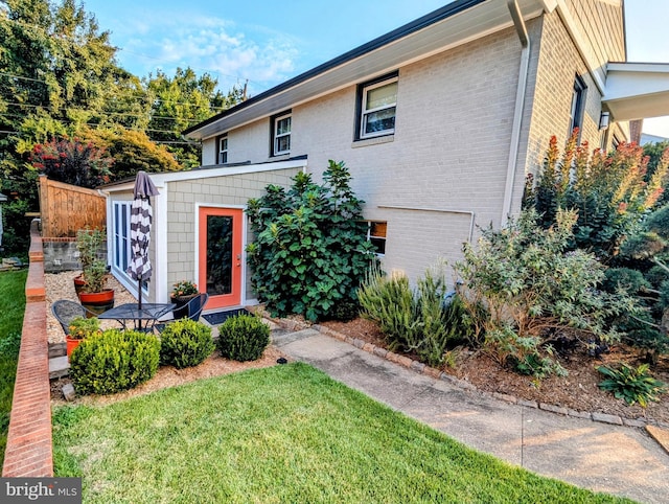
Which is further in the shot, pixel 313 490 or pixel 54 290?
pixel 54 290

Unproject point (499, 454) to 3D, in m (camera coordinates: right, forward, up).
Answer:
(1.55, 3.04, -1.91)

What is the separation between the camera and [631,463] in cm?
298

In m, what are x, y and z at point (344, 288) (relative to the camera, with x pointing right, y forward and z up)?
(0.21, 6.77, -0.76)

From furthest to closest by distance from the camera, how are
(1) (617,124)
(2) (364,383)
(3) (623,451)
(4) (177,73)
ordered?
(4) (177,73) → (1) (617,124) → (2) (364,383) → (3) (623,451)

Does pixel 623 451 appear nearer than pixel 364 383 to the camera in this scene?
Yes

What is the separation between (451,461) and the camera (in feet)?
9.46

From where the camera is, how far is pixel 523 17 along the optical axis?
202 inches

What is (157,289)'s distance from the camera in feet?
21.4

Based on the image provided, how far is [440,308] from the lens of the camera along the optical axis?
5273mm

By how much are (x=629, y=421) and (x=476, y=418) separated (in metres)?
1.70

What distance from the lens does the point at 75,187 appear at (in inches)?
429

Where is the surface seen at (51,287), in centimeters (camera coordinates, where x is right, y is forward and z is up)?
(-747, 852, -92)

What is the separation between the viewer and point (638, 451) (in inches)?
124

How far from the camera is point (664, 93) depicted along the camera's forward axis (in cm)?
698

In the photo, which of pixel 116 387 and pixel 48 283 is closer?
pixel 116 387

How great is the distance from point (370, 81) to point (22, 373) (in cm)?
775

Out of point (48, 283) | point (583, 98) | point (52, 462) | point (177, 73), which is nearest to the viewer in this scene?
point (52, 462)

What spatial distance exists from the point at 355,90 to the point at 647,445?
770 cm

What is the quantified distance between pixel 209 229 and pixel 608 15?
1100 centimetres

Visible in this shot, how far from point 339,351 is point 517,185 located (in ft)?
13.4

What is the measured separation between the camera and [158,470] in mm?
2629

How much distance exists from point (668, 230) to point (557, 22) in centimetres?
390
